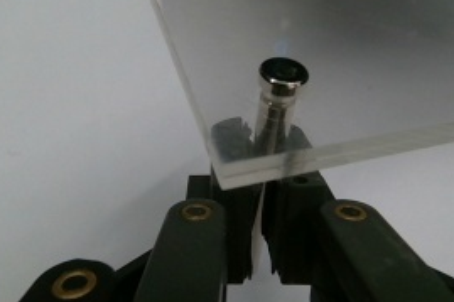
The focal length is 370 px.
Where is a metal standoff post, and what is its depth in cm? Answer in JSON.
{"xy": [284, 73], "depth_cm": 8.0}
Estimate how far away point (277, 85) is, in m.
0.079
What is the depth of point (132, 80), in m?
0.150
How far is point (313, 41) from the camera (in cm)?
17.0
